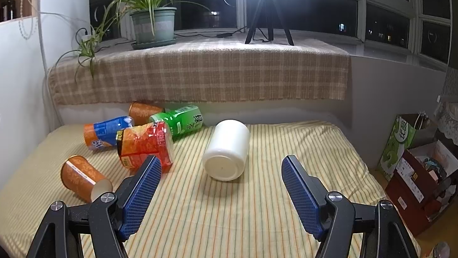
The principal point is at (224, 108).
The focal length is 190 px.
<question>In the camera's frame, with x right, y up, z backward, what is the (x, y, z) position of the white cup in metres?</question>
<answer>0.008, -0.072, -0.287</answer>
<question>Relative to the camera, where is the green bottle? Axes are x right, y up, z backward; units are metres.</question>
<answer>-0.092, -0.034, -0.420</answer>
